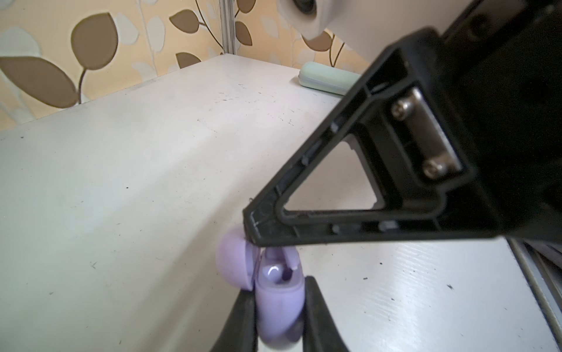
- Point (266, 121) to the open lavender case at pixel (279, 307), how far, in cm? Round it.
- About 35 cm
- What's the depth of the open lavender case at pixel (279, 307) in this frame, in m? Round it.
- About 0.07 m
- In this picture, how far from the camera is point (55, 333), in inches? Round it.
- About 6 in
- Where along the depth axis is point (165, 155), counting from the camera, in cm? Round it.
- About 29 cm
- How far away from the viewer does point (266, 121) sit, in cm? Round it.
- About 39 cm
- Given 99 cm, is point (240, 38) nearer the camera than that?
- Yes
